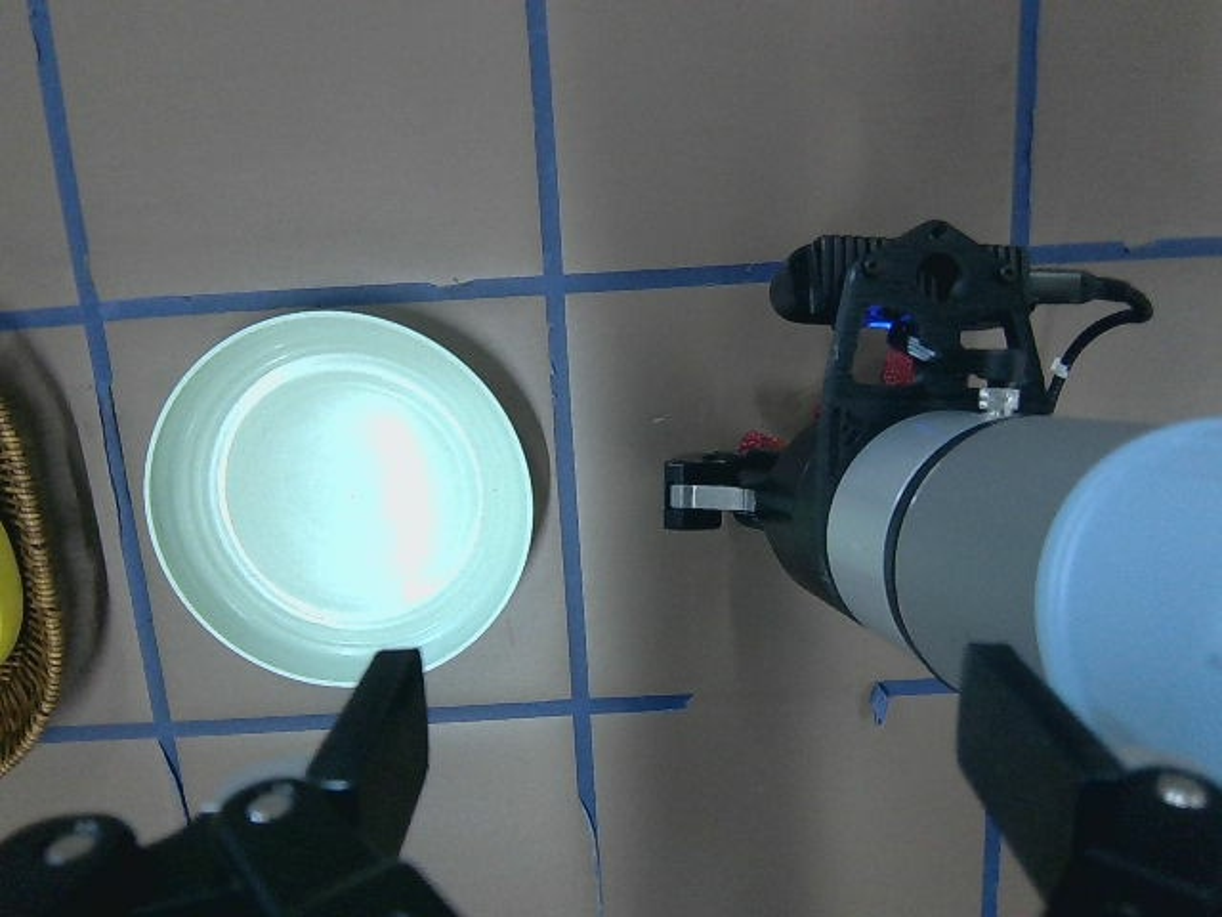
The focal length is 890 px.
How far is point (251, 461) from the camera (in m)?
0.471
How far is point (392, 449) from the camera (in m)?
0.472
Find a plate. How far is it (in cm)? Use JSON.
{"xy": [337, 478], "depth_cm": 47.5}
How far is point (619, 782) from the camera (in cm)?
52.3
